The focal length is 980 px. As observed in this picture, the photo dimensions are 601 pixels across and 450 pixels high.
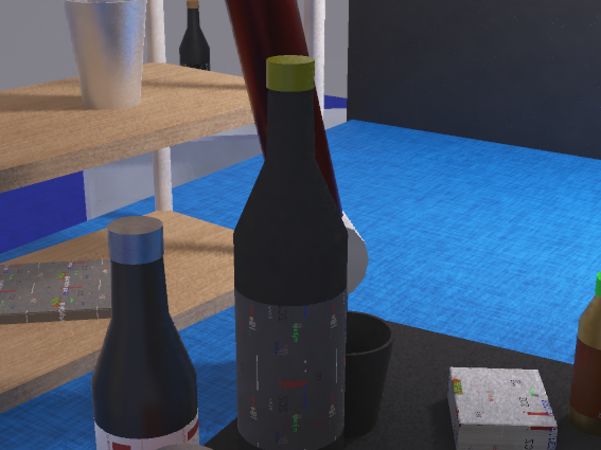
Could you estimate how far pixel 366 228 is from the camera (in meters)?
1.201

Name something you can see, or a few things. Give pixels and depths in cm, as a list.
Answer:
- bottle (290,305): 62.7 cm
- cup (107,47): 89.9 cm

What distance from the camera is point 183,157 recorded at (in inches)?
103.64

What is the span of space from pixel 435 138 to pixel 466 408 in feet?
2.974

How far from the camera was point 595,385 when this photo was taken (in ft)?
2.449

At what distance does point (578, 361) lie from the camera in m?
0.756

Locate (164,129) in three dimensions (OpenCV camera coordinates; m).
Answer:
(-0.119, -0.084, 0.862)

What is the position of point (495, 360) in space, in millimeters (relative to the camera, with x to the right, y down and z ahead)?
(175, 121, 876)

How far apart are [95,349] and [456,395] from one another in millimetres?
317

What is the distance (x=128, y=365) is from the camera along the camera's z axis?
53.7cm

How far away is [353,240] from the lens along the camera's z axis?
0.787m

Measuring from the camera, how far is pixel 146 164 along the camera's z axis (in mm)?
2623

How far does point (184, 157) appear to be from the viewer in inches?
103.66
